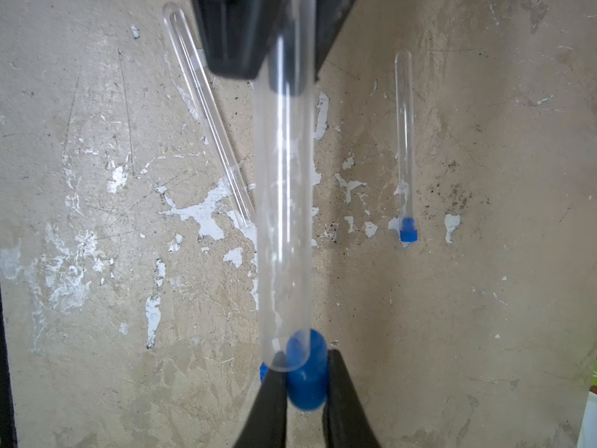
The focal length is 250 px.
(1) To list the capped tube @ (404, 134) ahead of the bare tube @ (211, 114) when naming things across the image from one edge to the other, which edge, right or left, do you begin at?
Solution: Right
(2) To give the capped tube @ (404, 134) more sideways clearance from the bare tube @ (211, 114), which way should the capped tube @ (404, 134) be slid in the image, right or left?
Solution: Right
